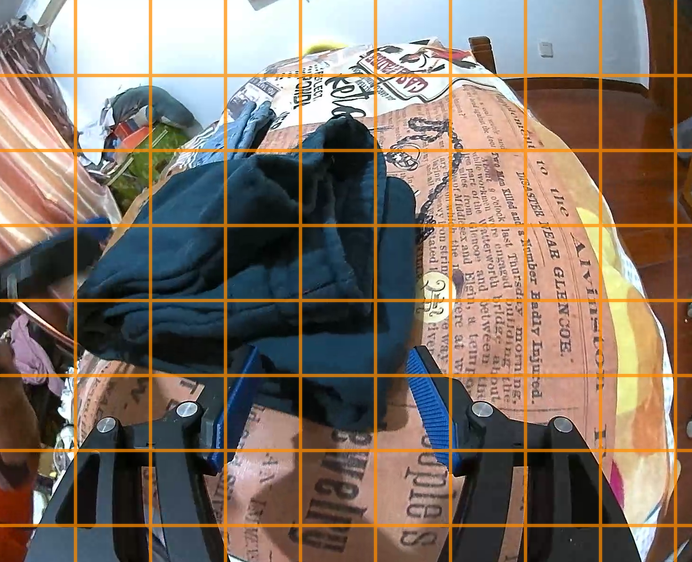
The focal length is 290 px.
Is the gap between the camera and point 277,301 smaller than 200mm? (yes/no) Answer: Yes
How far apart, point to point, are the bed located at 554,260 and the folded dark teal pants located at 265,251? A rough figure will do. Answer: 196mm
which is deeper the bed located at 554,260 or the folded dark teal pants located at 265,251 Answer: The bed
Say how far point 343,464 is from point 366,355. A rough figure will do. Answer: 56mm
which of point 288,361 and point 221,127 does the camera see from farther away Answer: Point 221,127
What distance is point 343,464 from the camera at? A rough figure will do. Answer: 119mm
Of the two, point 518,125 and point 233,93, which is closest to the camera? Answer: Point 518,125
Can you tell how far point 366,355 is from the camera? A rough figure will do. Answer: 124mm
